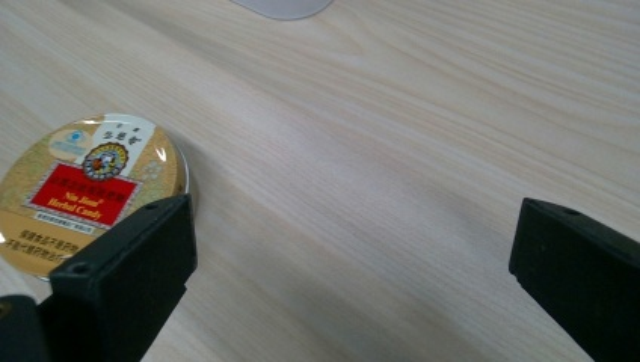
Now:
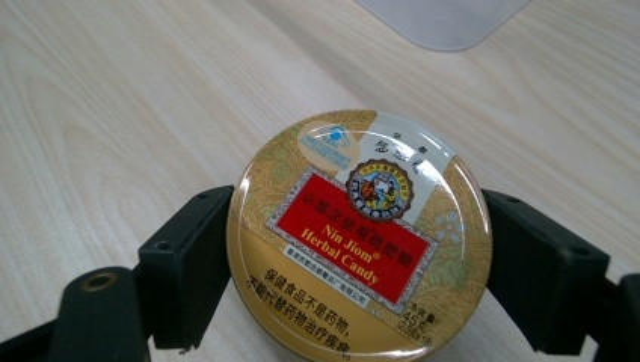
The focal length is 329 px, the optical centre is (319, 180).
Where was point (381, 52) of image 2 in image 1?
[241, 29]
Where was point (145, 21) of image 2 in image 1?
[21, 42]
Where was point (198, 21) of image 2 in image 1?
[74, 34]
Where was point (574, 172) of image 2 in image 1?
[412, 89]
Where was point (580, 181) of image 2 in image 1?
[418, 95]
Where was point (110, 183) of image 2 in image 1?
out of view
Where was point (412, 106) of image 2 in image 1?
[272, 65]
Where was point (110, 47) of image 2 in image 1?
out of view
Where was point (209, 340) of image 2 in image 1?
hidden
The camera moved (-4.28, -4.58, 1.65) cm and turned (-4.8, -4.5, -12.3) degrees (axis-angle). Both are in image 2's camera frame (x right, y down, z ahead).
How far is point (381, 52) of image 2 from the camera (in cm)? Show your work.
In image 1: (241, 29)
Lens distortion: small
With the camera's turn undone = (241, 29) rotated by (4.8, 4.5, 12.3) degrees = (303, -15)
Shift in x = 303 - 381 = -78 px
Pixels from centre = 303 - 319 = -16 px
Depth = (focal length * move right - pixels from centre * move ahead) / shift = (329 * (-4.28) - (-16) * 1.65) / (-78) = (-1408.12 - (-26.4)) / (-78) = -1381.72 / (-78) = 17.7 cm
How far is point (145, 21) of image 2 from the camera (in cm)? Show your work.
In image 1: (21, 42)
Lens distortion: small
With the camera's turn undone = (21, 42) rotated by (4.8, 4.5, 12.3) degrees = (90, -39)
Shift in y = -39 - 21 = -60 px
Pixels from centre = -39 - 180 = -219 px
Depth = (focal length * move down - pixels from centre * move ahead) / shift = (329 * (-4.58) - (-219) * 1.65) / (-60) = (-1506.82 - (-361.35)) / (-60) = -1145.47 / (-60) = 19.1 cm
